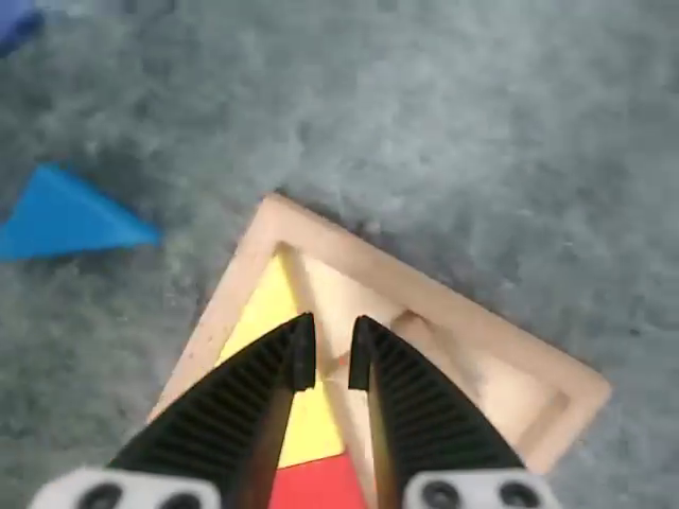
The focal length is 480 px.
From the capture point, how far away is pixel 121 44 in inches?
4.98

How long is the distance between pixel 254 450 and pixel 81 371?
3.87 inches

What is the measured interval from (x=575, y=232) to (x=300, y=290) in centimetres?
8.3

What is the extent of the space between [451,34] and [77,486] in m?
0.128

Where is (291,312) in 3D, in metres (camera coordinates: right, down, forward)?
(-0.017, 0.017, 0.139)

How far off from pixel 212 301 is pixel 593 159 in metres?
0.116

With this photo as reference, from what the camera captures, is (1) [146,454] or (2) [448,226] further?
(2) [448,226]

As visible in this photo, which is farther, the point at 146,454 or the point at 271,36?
the point at 271,36

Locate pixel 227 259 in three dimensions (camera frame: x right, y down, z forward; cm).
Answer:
(-3.7, 0.1, 14.4)

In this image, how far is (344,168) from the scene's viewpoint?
13.7 cm

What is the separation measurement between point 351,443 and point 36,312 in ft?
0.348

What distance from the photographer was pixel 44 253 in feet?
0.437

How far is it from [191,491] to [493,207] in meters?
0.108

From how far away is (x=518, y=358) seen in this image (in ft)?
0.479

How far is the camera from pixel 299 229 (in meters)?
0.133

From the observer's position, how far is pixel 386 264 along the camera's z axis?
0.137 m

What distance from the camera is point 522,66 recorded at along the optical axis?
13.0 centimetres

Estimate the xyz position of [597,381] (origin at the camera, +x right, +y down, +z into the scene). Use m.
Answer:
(0.077, 0.039, 0.149)

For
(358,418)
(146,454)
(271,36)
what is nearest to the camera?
(146,454)

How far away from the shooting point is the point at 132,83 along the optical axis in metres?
0.129

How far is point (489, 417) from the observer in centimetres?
15.9

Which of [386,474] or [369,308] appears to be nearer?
[386,474]

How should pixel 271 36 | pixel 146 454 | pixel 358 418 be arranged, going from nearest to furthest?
pixel 146 454
pixel 271 36
pixel 358 418
